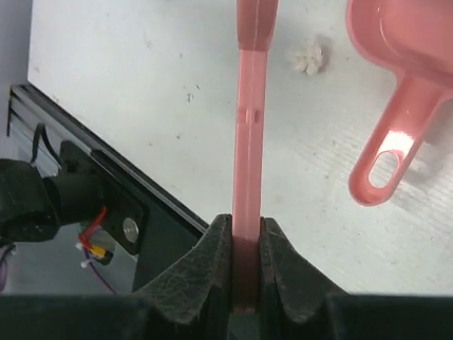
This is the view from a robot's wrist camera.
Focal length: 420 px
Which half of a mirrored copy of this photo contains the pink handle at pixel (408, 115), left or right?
left

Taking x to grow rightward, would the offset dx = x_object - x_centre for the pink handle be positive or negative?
positive

